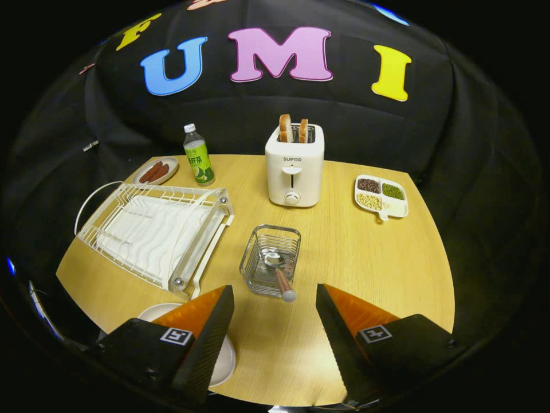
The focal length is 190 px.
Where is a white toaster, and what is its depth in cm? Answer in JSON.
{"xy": [294, 159], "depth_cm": 33.7}
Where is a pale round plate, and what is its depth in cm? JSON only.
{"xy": [167, 159], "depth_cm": 64.4}
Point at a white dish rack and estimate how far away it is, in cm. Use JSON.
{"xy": [154, 228], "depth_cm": 38.8}
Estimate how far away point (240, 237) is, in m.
0.38
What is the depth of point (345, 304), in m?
0.10
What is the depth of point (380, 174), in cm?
53.5
